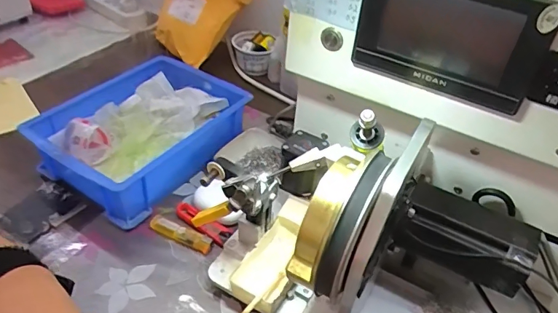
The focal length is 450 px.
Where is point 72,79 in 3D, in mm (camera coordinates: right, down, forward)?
(-363, -135, 784)

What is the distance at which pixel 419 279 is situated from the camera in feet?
1.547

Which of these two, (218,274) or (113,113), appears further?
(113,113)

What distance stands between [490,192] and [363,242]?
0.178 m

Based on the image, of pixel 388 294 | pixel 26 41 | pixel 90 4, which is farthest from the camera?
pixel 90 4

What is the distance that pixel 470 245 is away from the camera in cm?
38.9

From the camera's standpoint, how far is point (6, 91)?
0.763 m

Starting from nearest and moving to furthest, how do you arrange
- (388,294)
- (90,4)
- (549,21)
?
1. (549,21)
2. (388,294)
3. (90,4)

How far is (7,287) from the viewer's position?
248 millimetres

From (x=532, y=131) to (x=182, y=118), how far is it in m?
0.447

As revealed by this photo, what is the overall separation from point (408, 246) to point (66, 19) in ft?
3.171

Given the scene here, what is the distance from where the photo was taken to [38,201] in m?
0.559

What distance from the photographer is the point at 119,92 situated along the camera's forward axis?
2.262 ft

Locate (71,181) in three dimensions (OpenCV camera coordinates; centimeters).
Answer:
(-27.0, 3.3, 57.8)

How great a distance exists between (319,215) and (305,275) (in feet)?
0.154

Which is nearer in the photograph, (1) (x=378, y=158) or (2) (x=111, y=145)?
(1) (x=378, y=158)

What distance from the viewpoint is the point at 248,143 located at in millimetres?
644

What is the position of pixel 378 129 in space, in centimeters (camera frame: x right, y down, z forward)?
(8.0, -2.2, 35.9)

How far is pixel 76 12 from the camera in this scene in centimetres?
105.3

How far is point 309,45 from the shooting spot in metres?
0.400

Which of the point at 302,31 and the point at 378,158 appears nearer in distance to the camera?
the point at 378,158

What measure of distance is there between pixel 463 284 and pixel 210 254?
27.5cm

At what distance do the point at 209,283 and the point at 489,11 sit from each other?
15.67 inches
